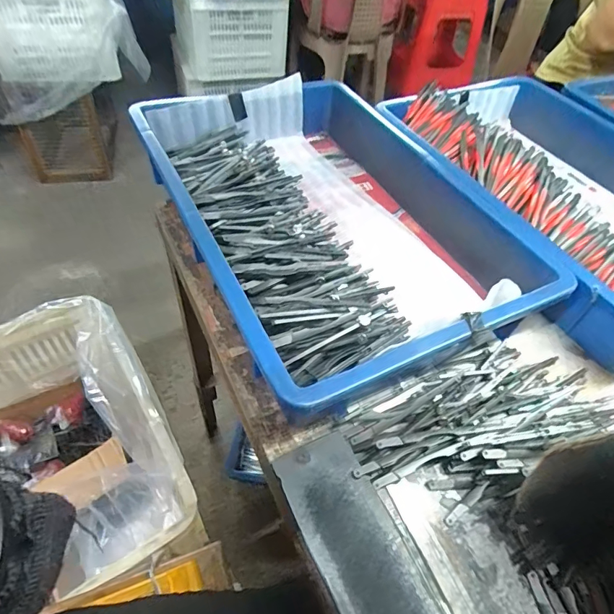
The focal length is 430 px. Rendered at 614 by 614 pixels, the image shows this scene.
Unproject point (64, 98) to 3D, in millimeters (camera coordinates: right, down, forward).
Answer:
(-651, -560, 1167)

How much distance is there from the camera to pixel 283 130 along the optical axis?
580 mm

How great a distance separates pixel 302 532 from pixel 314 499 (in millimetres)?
22

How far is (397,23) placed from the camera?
1.537m

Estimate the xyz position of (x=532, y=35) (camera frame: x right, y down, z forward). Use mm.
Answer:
(637, -768, 1230)

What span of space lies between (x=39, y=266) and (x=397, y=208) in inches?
42.20

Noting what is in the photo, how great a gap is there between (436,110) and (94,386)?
66.3 cm

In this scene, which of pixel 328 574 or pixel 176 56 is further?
pixel 176 56

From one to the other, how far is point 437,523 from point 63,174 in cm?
145.9

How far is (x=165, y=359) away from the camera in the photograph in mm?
1067

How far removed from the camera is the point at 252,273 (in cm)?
36.8

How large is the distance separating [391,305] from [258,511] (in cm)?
68.6

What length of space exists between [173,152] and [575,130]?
22.38 inches

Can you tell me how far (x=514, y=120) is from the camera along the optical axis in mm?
669

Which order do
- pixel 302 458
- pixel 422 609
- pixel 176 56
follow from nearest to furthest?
pixel 422 609
pixel 302 458
pixel 176 56

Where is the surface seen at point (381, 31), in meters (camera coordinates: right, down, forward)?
(0.257, -0.958, 1.510)

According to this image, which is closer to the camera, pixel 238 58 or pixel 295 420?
pixel 295 420

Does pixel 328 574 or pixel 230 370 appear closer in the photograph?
pixel 328 574

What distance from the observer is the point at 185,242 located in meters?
0.466

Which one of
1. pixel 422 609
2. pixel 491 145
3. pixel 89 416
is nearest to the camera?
pixel 422 609

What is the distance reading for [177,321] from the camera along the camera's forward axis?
1145 mm

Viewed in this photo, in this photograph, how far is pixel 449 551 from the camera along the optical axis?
0.298 m

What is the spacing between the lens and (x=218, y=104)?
0.506m
